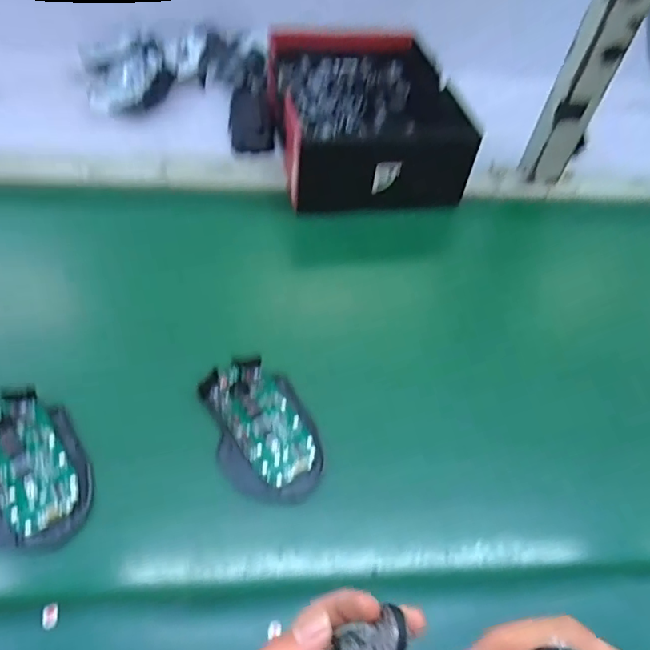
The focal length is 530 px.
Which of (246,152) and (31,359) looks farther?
(246,152)

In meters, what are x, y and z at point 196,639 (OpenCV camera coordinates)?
(-0.077, 0.187, 0.313)

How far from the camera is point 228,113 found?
2.103ft

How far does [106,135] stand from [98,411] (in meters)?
0.317

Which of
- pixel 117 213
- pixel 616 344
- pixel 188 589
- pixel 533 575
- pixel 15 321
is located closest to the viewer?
pixel 188 589

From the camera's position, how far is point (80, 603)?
32.0cm

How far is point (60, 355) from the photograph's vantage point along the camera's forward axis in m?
0.542

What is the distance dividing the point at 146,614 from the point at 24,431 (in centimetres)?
15.2

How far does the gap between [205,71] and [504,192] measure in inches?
16.00

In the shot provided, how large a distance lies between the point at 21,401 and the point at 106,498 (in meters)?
0.204

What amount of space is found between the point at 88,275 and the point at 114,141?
0.164 metres

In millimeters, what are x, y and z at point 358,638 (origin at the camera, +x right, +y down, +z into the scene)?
(16, 151, 254)

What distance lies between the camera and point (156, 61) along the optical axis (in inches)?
25.67

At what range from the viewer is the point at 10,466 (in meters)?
0.351

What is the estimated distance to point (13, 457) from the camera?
1.165ft

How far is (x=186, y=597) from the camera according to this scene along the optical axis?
0.324m

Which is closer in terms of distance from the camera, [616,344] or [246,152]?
[246,152]

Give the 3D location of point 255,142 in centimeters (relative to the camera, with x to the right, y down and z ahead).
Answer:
(-8.0, -21.2, 61.1)

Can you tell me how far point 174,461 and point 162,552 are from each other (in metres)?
0.096

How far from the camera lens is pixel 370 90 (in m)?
0.676

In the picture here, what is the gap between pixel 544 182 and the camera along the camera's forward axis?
608mm

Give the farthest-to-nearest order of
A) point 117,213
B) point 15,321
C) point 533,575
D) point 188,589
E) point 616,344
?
point 616,344
point 117,213
point 15,321
point 533,575
point 188,589

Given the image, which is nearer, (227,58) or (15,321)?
(15,321)
